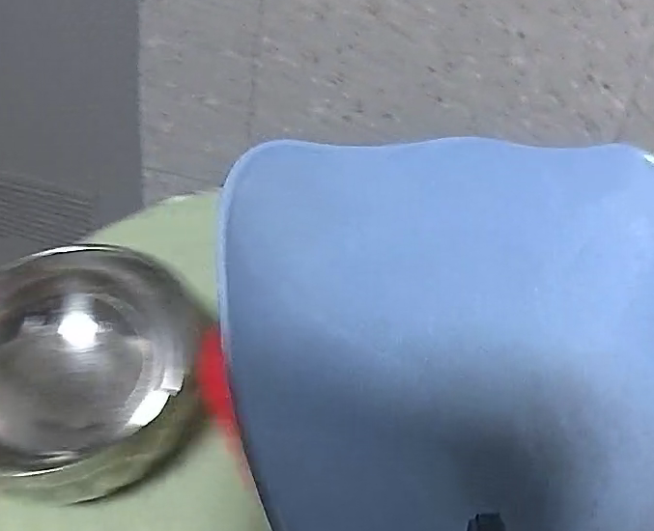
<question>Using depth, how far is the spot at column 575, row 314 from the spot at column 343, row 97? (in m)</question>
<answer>0.982 meters</answer>
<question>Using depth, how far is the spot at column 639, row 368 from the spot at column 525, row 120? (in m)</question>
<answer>0.929 meters</answer>
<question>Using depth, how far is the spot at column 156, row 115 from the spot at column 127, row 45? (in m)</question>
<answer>0.181 meters</answer>
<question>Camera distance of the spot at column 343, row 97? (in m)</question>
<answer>1.129 meters</answer>
